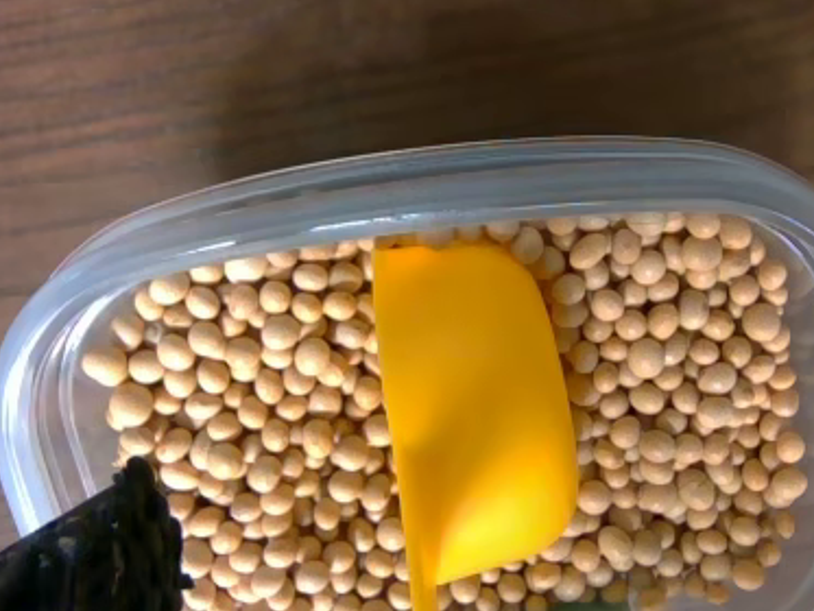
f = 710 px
<question>How much more must the gripper move forward for its fingers to be level with the scoop at (470, 358)? No need to be exact.</question>
<answer>4 cm.</answer>
